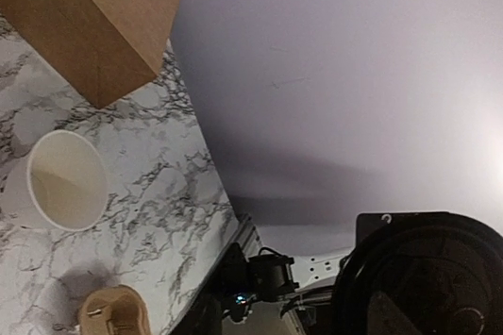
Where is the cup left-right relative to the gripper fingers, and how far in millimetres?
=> 247 to the left
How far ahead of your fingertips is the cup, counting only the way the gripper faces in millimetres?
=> 165
